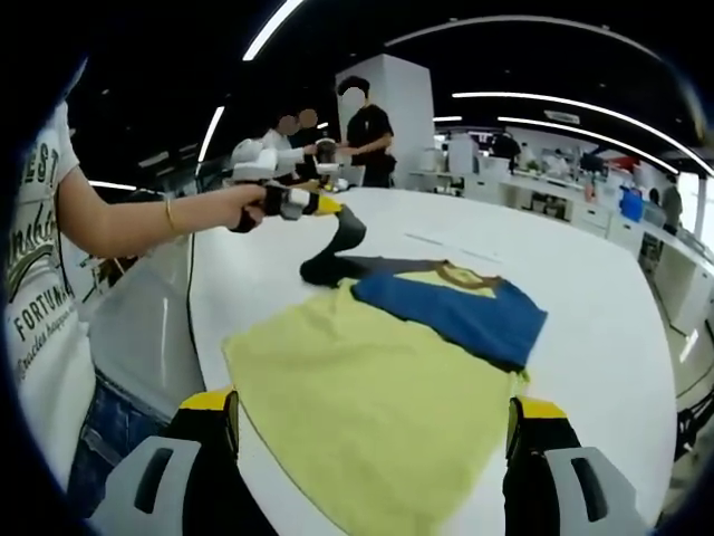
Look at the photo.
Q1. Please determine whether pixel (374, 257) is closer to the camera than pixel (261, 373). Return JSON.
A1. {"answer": false}

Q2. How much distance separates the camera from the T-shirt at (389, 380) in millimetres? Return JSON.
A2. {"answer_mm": 249}

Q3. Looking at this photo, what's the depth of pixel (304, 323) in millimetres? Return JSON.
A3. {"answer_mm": 347}

